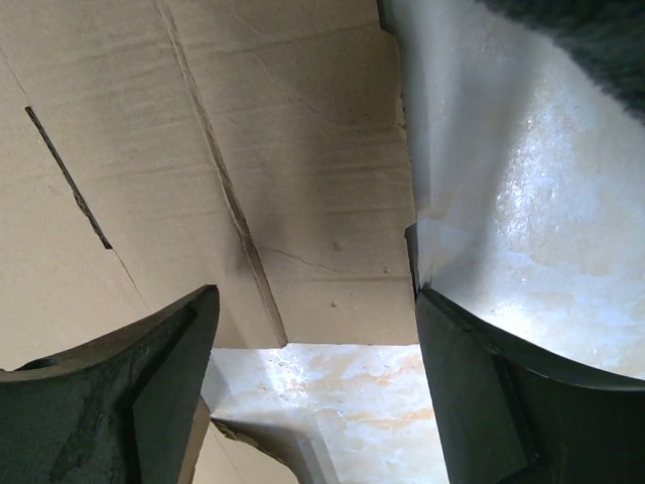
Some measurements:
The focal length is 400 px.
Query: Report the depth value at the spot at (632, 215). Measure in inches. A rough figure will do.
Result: 5 inches.
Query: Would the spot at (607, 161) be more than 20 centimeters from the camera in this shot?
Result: Nope.
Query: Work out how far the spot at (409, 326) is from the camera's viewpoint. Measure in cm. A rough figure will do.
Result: 16 centimeters.
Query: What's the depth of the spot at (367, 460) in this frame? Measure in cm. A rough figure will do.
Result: 22 centimeters.
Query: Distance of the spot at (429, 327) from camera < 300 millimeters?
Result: Yep.
